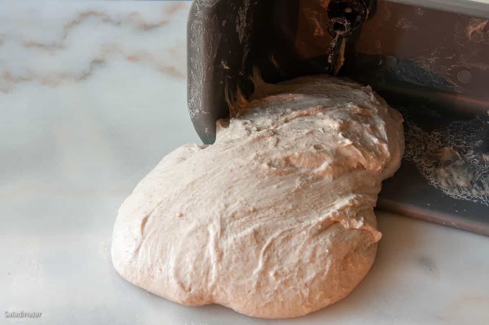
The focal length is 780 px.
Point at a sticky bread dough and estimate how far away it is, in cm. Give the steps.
Pixel: (266, 203)
Endpoints: (133, 283), (401, 121)
Size in the image = √((401 − 133)² + (283 − 121)²) = 313 px
True size ≈ 18.5 cm
Depth = focal length × true size ÷ size in the image = 780 × 18.5 ÷ 313 = 46.1 cm
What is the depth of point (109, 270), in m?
0.480
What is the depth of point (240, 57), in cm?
52.2
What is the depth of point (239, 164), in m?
0.466
